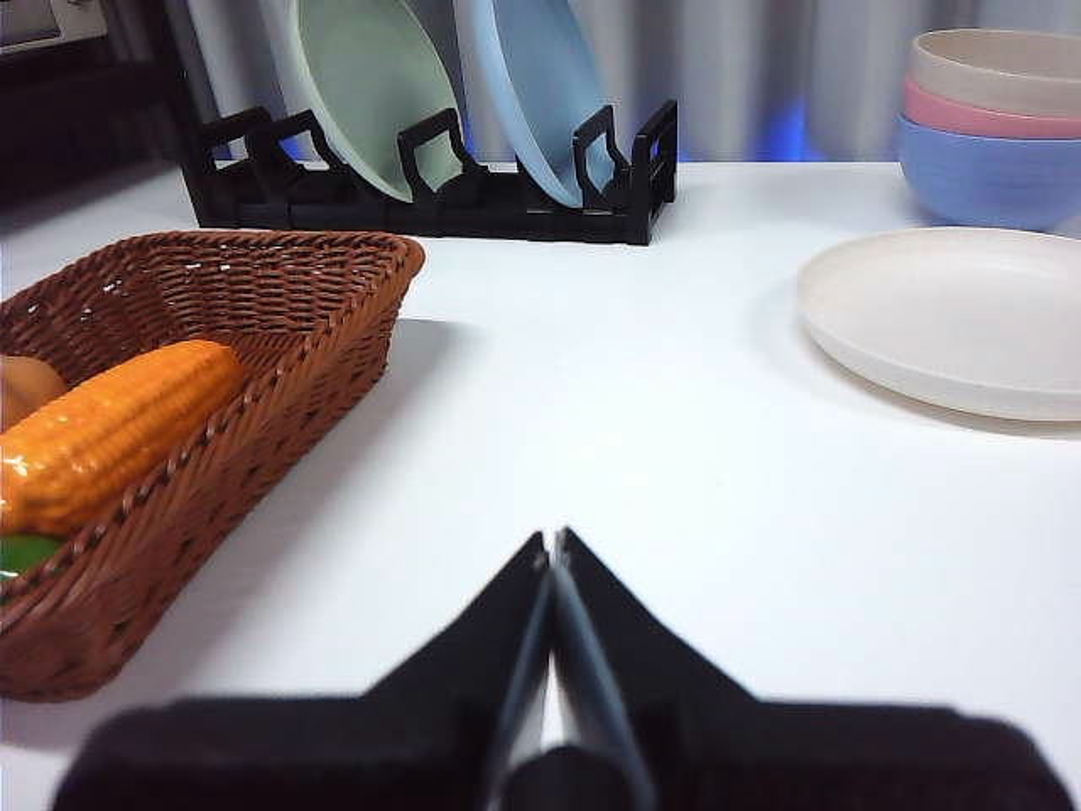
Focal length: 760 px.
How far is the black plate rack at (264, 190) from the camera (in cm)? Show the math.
Real size ≈ 41.7 cm
Opposite edges: (186, 180), (674, 172)
Apparent size = √((674 − 186)² + (180 − 172)²) = 488 px
Depth = focal length × real size ÷ apparent size = 760 × 41.7 ÷ 488 = 64.9 cm
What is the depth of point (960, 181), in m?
0.492
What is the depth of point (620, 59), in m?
0.731
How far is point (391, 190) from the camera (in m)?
0.604
